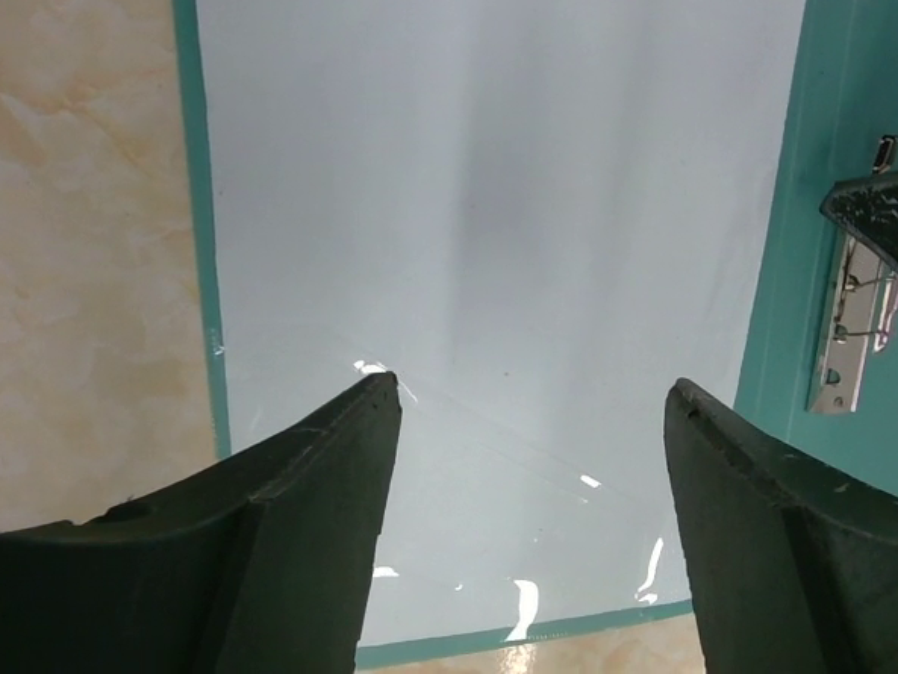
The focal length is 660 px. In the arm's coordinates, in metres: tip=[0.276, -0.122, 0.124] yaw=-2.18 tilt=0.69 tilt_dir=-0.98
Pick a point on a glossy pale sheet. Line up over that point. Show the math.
Glossy pale sheet: at (494, 112)
Spot straight below the gripper: (445, 297)
Error right in the image ≈ 0.019 m
Error up in the image ≈ 0.068 m
Image right, in the arm's axes = (cos(yaw), sin(yaw)) = (cos(-2.18), sin(-2.18)) = (-0.572, -0.820)
Image up, in the arm's axes = (-sin(yaw), cos(yaw)) = (0.820, -0.572)
Move = error right × image right + error up × image up = 0.019 × (-0.572, -0.820) + 0.068 × (0.820, -0.572) = (0.045, -0.054) m
New position = tip + move = (0.276, -0.122) + (0.045, -0.054) = (0.321, -0.176) m
Length of the move = √(0.045² + (-0.054)²) = 0.070 m
Lined up to begin with (within 0.02 m)? 0.070 ≥ 0.02, so no
